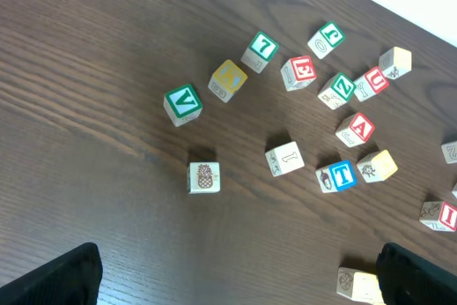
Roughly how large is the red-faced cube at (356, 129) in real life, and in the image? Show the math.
Real span ~ 4.2 cm
Opposite edges: (344, 143), (367, 117)
Span in pixels = sqrt((367 - 344)**2 + (143 - 117)**2) = 35 px
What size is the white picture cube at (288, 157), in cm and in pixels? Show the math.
Real span ~ 3.8 cm
Opposite edges: (268, 165), (300, 153)
Span in pixels = sqrt((300 - 268)**2 + (165 - 153)**2) = 34 px
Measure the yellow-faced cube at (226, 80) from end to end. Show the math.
Real span ~ 3.9 cm
Opposite edges: (215, 93), (238, 68)
Span in pixels = sqrt((238 - 215)**2 + (93 - 68)**2) = 34 px
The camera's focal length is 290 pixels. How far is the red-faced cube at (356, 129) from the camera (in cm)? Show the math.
Distance from the camera = focal length * real span / span in pixels = 290 * 4.2 / 35 = 34.8 cm
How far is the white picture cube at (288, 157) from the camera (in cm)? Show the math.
Distance from the camera = focal length * real span / span in pixels = 290 * 3.8 / 34 = 32.4 cm
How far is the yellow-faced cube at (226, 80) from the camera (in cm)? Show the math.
Distance from the camera = focal length * real span / span in pixels = 290 * 3.9 / 34 = 33.3 cm
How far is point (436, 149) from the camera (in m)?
0.424
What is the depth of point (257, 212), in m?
0.331
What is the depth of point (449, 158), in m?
0.419
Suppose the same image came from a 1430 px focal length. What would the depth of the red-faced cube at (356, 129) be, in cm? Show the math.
Distance from the camera = focal length * real span / span in pixels = 1430 * 4.2 / 35 = 171.6 cm
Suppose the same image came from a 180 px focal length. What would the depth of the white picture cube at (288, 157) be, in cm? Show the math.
Distance from the camera = focal length * real span / span in pixels = 180 * 3.8 / 34 = 20.1 cm
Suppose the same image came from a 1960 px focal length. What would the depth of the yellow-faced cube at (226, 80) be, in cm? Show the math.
Distance from the camera = focal length * real span / span in pixels = 1960 * 3.9 / 34 = 224.8 cm
